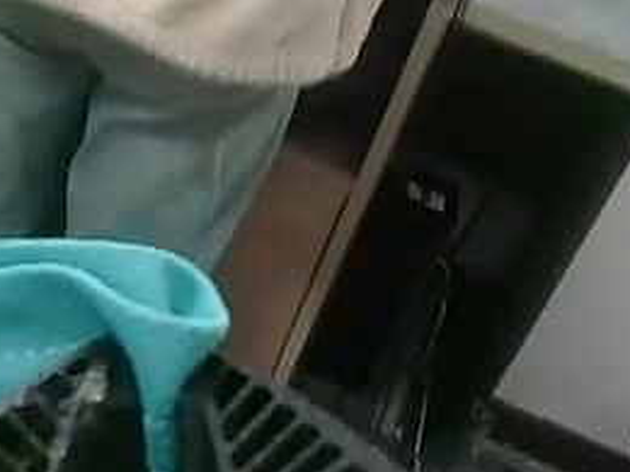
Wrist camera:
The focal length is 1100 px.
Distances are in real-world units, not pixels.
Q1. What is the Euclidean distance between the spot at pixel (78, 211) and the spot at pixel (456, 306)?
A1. 0.803 m

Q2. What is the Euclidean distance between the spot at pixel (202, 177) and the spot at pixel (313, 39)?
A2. 0.186 m

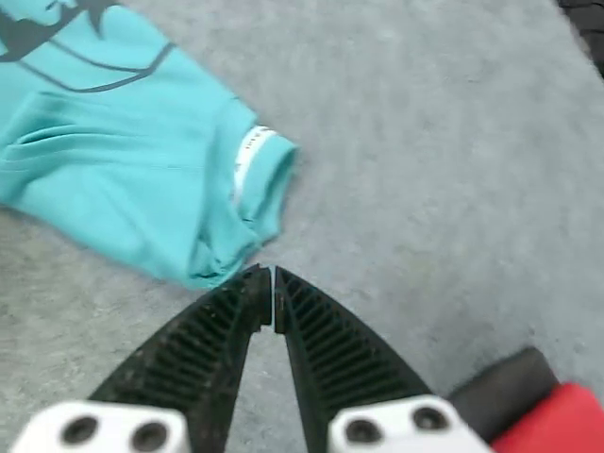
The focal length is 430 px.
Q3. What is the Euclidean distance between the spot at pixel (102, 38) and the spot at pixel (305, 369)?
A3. 0.251 m

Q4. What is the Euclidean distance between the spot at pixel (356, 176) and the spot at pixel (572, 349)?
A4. 0.215 m

